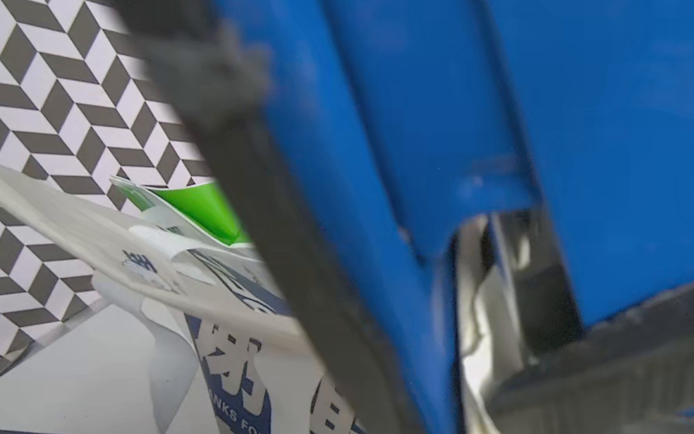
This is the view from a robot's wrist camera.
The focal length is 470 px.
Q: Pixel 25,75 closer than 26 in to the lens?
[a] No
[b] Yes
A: [b]
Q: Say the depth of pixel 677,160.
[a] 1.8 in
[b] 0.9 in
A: [a]
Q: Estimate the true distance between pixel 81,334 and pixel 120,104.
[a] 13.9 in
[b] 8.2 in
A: [b]
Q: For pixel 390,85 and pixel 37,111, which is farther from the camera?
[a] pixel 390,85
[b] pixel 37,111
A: [b]
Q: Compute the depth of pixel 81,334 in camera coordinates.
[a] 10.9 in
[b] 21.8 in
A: [b]
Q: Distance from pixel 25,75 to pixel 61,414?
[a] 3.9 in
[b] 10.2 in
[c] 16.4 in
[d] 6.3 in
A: [b]
